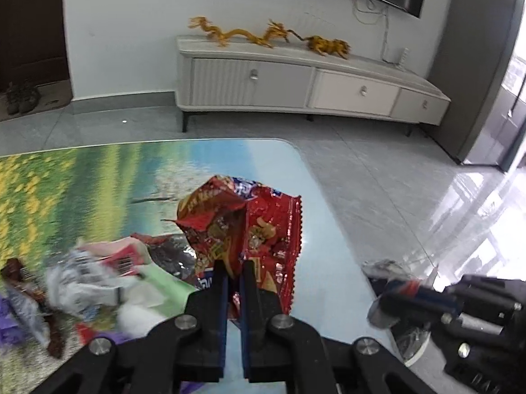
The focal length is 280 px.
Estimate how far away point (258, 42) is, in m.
1.183
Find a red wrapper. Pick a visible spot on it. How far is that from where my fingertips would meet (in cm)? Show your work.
Where the fingertips would meet: at (233, 267), depth ≈ 13.1 cm
Red wrapper: at (233, 219), depth ≈ 12.7 cm
Forward = object depth − fingertip depth = 12.7 − 13.1 = -0.4 cm
Right of the fingertips ≈ 0.0 cm
Down from the fingertips ≈ -2.4 cm
Distance = √(forward² + right² + down²) = √((-0.4)² + 0.0² + (-2.4)²) = 2.4 cm
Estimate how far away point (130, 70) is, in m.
1.277
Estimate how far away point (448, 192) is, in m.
1.248
